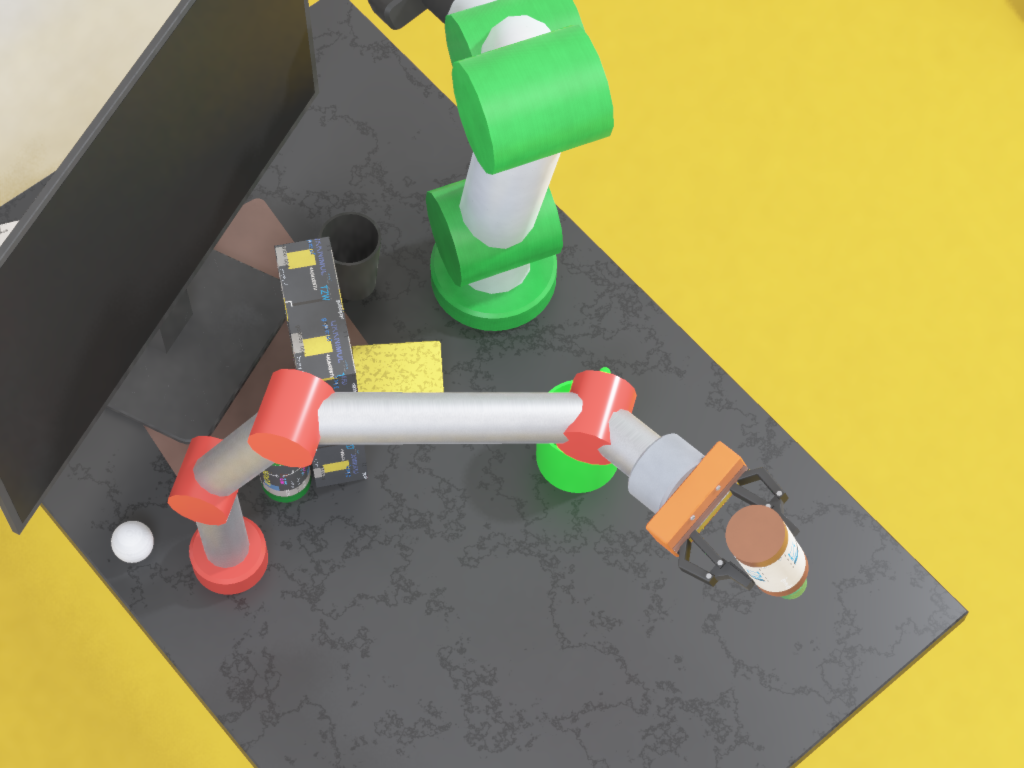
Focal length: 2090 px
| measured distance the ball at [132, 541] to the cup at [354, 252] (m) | 0.41 |
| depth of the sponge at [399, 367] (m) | 2.23 |
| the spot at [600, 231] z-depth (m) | 3.42 |
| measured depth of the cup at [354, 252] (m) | 2.30 |
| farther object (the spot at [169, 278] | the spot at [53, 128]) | spot at [53, 128] |
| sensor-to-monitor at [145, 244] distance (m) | 2.05 |
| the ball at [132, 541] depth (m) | 2.12 |
